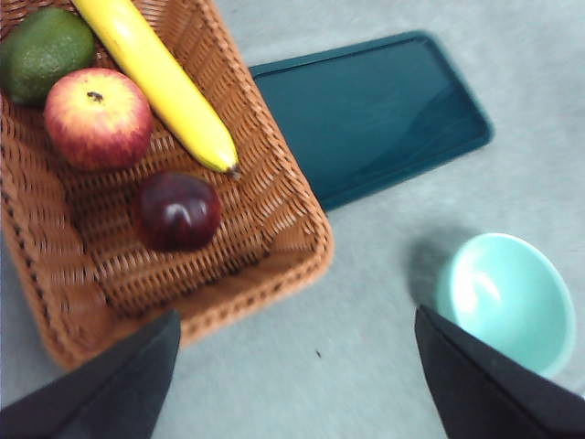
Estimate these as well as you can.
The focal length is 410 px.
If I want a cropped picture showing the green fruit near [49, 46] without the plum near [175, 205], should I cut from the left or right side? -> Right
If rows were numbered upward starting from the bottom edge, which of the yellow banana near [116, 22] or the plum near [175, 205] would be in a lower-numbered row? -> The plum
Filling the blank in 'the green fruit near [49, 46] is to the ___ of the plum near [175, 205]', which word makes it false, left or right? -> Right
